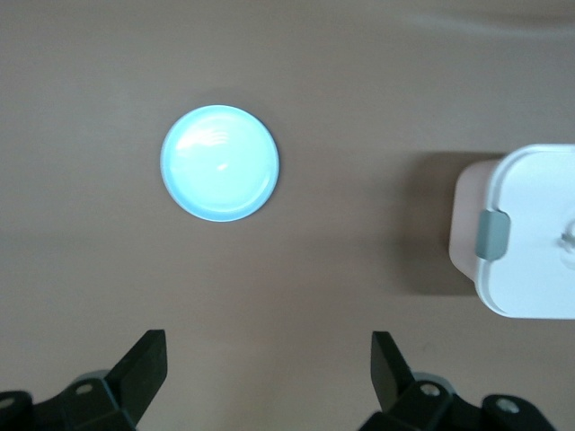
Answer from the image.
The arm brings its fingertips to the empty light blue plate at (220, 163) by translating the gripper one hundred four millimetres to the left, one hundred seventeen millimetres up and four hundred sixteen millimetres forward.
